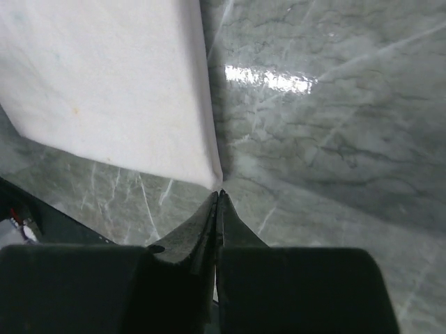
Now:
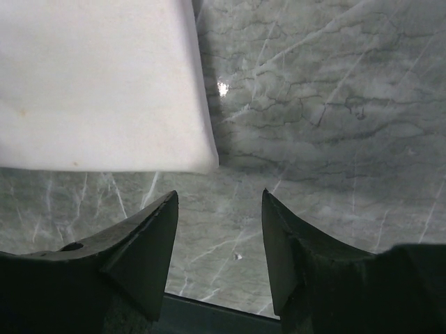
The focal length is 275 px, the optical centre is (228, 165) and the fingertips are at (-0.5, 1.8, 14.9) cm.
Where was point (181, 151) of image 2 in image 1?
[188, 166]
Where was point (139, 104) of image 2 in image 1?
[156, 121]
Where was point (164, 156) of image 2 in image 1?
[175, 167]
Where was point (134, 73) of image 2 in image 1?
[153, 95]
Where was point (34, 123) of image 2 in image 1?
[81, 121]
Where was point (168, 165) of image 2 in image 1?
[178, 176]
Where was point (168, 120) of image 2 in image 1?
[179, 138]
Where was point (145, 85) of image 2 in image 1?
[162, 105]
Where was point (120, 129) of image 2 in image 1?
[141, 139]
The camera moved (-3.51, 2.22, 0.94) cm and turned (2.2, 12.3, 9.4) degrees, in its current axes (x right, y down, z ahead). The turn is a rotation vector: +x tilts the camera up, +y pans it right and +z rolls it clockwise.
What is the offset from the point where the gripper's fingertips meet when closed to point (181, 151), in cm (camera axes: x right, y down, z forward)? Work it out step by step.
Match in image 1: (188, 166)
Lens distortion: small
Corrected for the turn = (188, 166) rotated by (-2.2, -12.3, -9.4) degrees = (127, 189)
Parallax in x = 127 - 181 = -54 px
Pixels from centre = 127 - 228 = -101 px
Depth = (focal length × move right - pixels from centre × move ahead) / parallax = (275 × (-3.51) - (-101) × 0.94) / (-54) = (-965.25 - (-94.94)) / (-54) = -870.31 / (-54) = 16.1 cm
Right of the camera = (x - centre x) × depth / focal length = (181 - 228) × 16.1 / 275 = -2.8 cm
Down from the camera = (y - centre y) × depth / focal length = (151 - 165) × 16.1 / 275 = -0.8 cm
Offset = (right, down, depth) - fingertips = (-2.8, -0.8, 16.1) - (-0.5, 1.8, 14.9) = (-2.3, -2.6, 1.2) cm
Between the fingers? no
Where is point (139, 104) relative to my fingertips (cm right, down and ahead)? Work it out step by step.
Match in image 1: (156, 121)
Lens distortion: small
Corrected for the turn = (156, 121) rotated by (-2.2, -12.3, -9.4) degrees = (83, 147)
Parallax in x = 83 - 139 = -56 px
Pixels from centre = 83 - 228 = -145 px
Depth = (focal length × move right - pixels from centre × move ahead) / parallax = (275 × (-3.51) - (-145) × 0.94) / (-56) = (-965.25 - (-136.3)) / (-56) = -828.95 / (-56) = 14.8 cm
Right of the camera = (x - centre x) × depth / focal length = (139 - 228) × 14.8 / 275 = -4.8 cm
Down from the camera = (y - centre y) × depth / focal length = (104 - 165) × 14.8 / 275 = -3.3 cm
Offset = (right, down, depth) - fingertips = (-4.8, -3.3, 14.8) - (-0.5, 1.8, 14.9) = (-4.3, -5.1, -0.1) cm
Between the fingers? no
